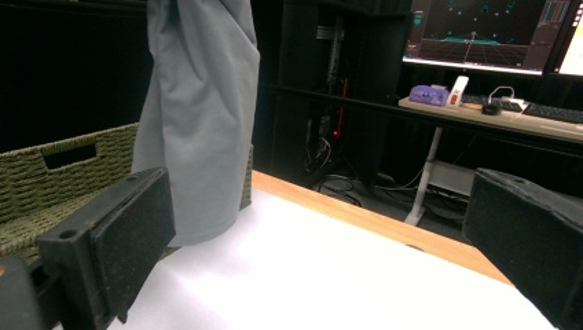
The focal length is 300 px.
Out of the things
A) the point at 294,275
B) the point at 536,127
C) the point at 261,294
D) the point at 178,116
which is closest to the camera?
the point at 178,116

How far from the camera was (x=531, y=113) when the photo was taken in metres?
1.217

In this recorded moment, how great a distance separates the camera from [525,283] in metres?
0.071

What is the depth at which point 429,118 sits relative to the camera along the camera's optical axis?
3.545 feet

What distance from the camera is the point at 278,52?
1600mm

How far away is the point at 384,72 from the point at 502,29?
0.593m

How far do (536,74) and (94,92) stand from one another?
5.944 ft

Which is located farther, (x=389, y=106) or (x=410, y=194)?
(x=410, y=194)

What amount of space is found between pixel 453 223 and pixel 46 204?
1.991m

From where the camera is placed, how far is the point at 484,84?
165.6 centimetres

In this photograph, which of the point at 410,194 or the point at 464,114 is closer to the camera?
the point at 464,114

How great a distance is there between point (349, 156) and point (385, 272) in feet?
6.333

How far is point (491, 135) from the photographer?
101.2 centimetres

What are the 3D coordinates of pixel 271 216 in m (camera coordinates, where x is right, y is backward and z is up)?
(-0.035, -0.544, -0.094)

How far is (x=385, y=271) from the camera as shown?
1.440ft

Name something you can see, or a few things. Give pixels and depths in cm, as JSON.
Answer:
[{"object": "desk", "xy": [495, 117], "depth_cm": 113.5}, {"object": "lit monitor", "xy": [484, 32], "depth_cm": 136.6}]

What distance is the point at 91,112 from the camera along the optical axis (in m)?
1.030

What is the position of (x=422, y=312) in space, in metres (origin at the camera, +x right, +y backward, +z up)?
(0.167, -0.376, -0.187)
